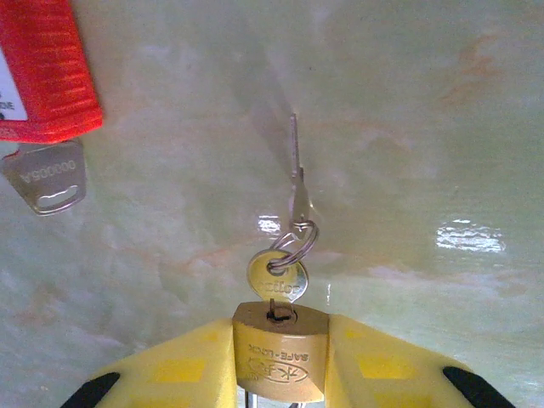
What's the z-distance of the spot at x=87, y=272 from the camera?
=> 149 millimeters
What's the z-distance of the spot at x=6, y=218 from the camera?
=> 148 millimeters
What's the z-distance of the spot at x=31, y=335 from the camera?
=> 202 millimeters
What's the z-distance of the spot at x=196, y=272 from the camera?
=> 126 millimeters
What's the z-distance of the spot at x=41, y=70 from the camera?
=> 82 millimeters
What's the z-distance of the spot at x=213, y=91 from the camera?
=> 89 millimeters
